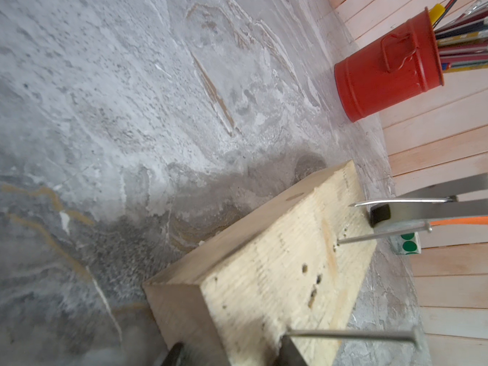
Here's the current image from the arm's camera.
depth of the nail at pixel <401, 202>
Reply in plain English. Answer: It's about 213 millimeters away.
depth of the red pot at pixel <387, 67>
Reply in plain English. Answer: It's about 313 millimeters away.
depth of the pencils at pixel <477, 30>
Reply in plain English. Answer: It's about 259 millimeters away.
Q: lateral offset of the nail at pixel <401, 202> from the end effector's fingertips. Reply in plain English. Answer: 149 millimeters right, approximately.
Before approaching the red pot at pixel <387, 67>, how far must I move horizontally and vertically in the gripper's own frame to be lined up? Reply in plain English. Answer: Move 201 millimeters right and 103 millimeters up.
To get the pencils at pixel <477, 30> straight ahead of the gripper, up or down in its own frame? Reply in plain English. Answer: The gripper should go up.
